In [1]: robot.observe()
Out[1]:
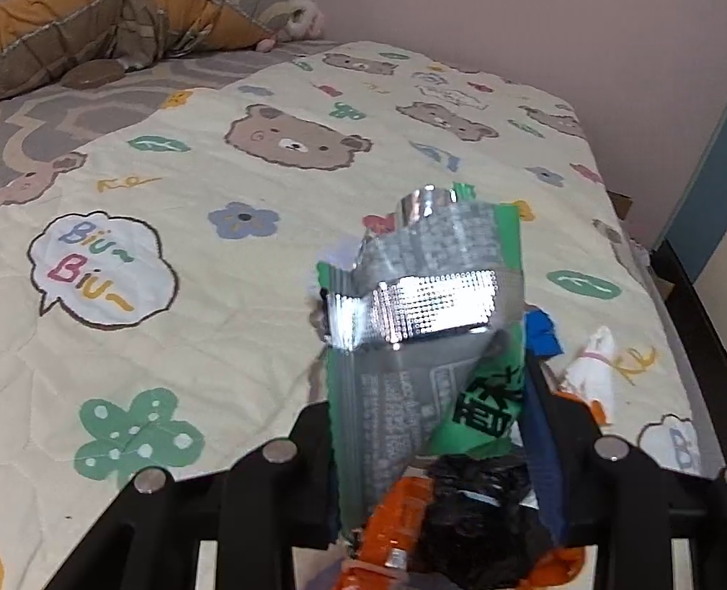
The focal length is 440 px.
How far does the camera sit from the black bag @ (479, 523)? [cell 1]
8.3 in.

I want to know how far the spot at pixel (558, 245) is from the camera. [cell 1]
21.6 in.

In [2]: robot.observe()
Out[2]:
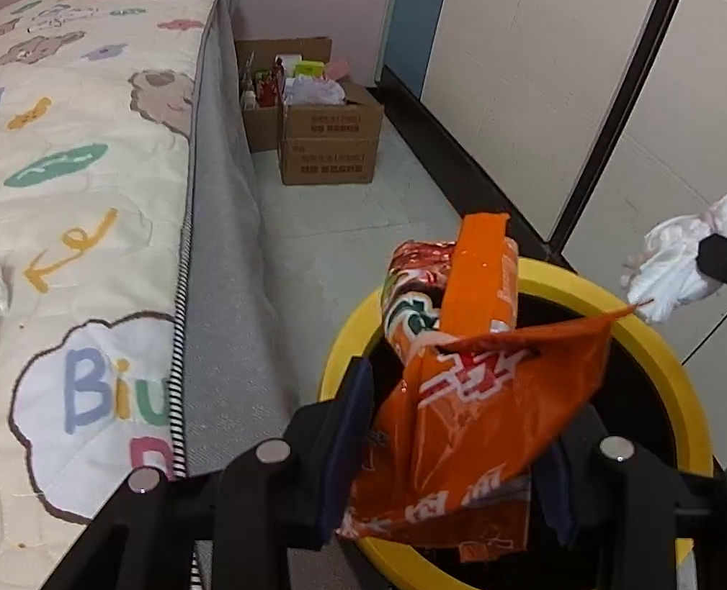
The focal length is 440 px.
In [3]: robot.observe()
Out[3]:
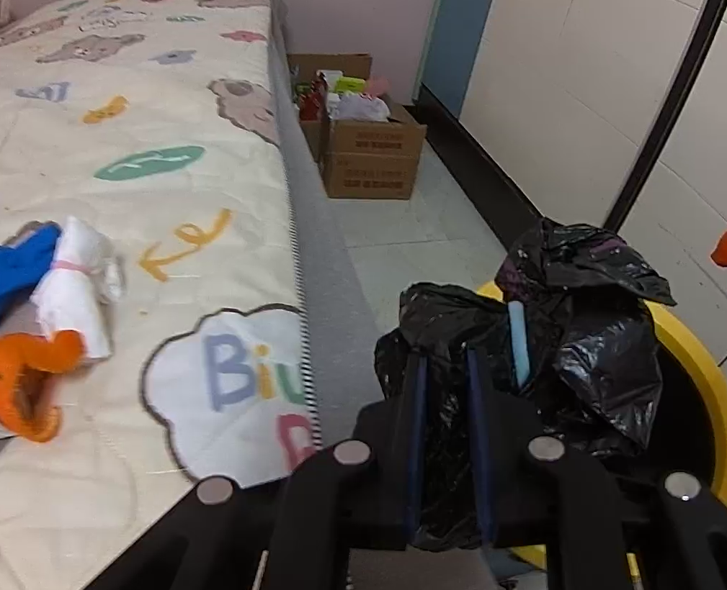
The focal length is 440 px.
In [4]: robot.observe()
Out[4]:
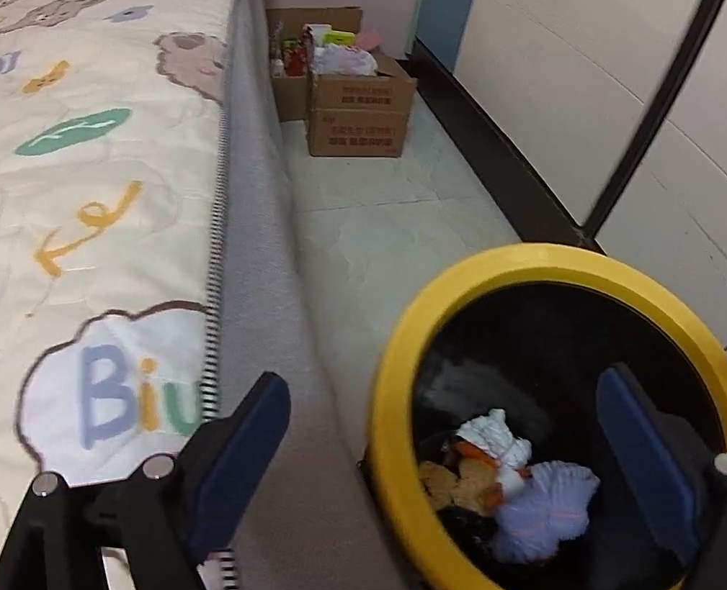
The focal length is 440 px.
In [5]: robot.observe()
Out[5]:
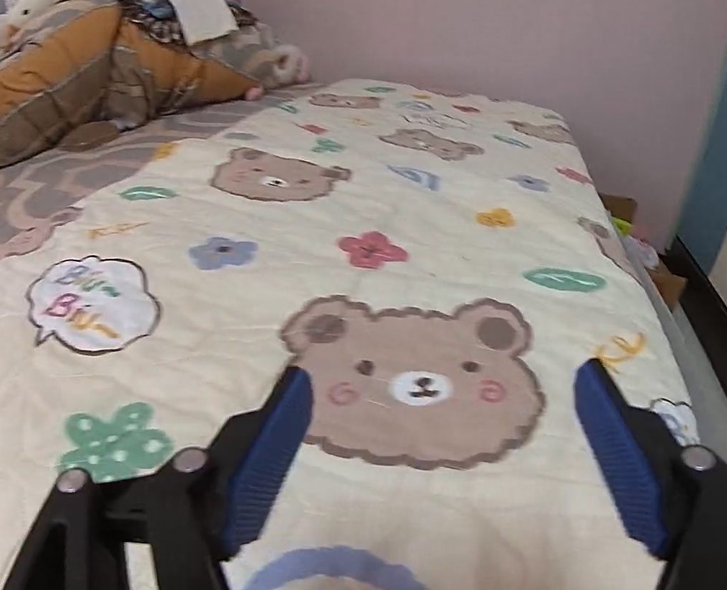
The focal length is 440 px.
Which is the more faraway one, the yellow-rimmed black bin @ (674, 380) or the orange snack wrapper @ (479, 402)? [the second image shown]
The yellow-rimmed black bin.

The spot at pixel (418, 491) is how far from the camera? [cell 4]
7.5 in.

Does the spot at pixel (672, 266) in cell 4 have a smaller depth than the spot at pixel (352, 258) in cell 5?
No.

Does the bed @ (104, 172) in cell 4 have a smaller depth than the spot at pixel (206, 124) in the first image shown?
Yes.

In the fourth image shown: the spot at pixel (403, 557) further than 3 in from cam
Yes.

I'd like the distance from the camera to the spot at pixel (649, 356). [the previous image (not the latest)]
11.8 in.

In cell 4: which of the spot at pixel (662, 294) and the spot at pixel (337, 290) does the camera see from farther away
The spot at pixel (337, 290).

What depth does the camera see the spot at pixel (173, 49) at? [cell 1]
40.3 in.

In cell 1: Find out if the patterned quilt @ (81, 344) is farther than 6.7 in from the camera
Yes.

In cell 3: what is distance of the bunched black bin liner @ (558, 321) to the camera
4.8 in.

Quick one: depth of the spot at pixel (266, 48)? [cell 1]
48.6 in.

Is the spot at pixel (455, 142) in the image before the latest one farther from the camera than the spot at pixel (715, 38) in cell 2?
Yes.

